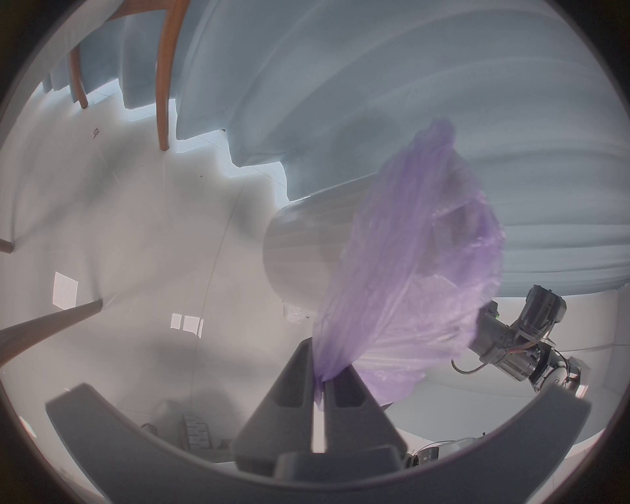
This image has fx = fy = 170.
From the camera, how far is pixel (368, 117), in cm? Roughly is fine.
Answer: 30 centimetres
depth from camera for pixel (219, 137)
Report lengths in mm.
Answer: 408 millimetres
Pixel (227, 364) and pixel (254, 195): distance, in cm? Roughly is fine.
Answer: 54 centimetres
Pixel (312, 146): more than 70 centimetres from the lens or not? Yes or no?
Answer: no
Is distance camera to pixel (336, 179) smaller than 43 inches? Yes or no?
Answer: yes
